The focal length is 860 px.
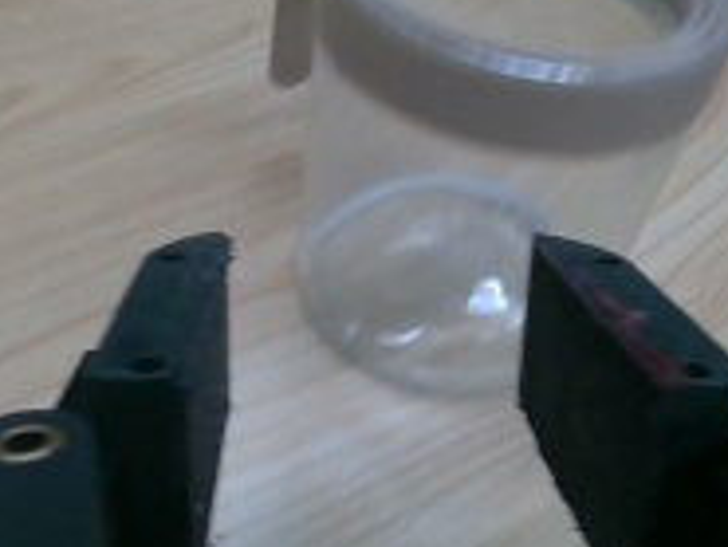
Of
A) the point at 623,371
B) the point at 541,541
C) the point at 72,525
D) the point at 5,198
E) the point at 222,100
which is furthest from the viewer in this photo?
the point at 222,100

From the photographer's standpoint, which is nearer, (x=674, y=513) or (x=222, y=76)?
(x=674, y=513)

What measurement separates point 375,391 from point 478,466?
0.029 metres

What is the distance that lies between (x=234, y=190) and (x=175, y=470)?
0.575 feet

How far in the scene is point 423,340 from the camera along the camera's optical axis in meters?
0.207

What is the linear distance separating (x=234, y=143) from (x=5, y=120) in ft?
0.230

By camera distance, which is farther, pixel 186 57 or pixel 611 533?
pixel 186 57

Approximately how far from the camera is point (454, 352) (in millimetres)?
208

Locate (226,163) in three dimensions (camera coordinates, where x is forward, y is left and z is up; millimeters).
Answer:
(252, 41, 33)

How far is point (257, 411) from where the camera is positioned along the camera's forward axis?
7.77 inches

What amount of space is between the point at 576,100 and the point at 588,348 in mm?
73

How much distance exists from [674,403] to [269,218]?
17.4 cm

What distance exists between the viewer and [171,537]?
0.255ft

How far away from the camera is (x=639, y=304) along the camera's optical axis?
0.290 feet

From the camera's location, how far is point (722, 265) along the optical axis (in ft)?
0.817

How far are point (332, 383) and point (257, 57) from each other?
0.134m

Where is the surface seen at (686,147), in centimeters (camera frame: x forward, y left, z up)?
(28.3, -10.3, 4.1)

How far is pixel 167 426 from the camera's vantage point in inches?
2.92

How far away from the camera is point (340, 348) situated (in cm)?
21.0

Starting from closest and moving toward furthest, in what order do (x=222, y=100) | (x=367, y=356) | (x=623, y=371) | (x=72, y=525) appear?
(x=72, y=525)
(x=623, y=371)
(x=367, y=356)
(x=222, y=100)

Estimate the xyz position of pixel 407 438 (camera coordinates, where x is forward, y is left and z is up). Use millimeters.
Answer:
(198, -9, -38)

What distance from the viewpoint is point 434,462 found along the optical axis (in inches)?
7.67

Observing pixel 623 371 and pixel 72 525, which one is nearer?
pixel 72 525
